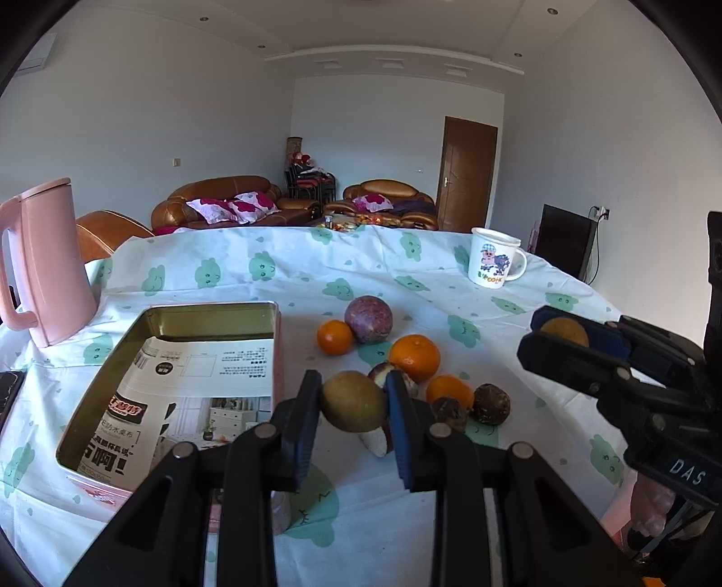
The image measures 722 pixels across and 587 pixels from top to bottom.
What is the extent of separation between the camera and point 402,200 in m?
3.682

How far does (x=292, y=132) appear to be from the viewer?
4080 mm

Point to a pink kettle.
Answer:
(44,262)

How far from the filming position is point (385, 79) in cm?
334.5

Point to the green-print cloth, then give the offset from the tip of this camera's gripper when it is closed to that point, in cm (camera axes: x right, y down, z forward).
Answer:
(270, 271), offset (-13.3, -9.5, 29.7)

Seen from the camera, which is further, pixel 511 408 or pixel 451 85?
pixel 451 85

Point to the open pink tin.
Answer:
(117, 361)

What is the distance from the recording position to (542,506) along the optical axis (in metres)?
0.045

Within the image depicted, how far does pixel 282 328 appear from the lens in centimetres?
30.2

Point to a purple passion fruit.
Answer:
(368, 319)

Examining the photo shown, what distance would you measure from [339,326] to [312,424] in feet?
0.568

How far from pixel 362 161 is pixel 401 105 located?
46.99 inches

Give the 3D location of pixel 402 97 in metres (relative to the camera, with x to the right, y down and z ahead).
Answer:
(0.799, -3.405, 3.444)

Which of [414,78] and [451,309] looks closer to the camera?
[451,309]

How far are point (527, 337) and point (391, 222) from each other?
268.9cm

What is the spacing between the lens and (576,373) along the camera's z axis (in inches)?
3.10

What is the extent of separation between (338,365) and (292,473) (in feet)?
0.631

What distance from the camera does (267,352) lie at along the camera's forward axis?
0.852 feet

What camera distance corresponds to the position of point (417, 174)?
13.048 feet

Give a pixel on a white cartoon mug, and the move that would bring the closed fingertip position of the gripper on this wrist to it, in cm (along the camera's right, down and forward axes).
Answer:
(492, 263), offset (25.2, -11.7, 31.9)

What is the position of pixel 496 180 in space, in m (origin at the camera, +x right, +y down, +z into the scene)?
(2.319, -2.078, 3.698)

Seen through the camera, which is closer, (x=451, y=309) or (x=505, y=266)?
(x=451, y=309)

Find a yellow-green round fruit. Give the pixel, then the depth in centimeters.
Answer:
(354,401), 10.0 centimeters
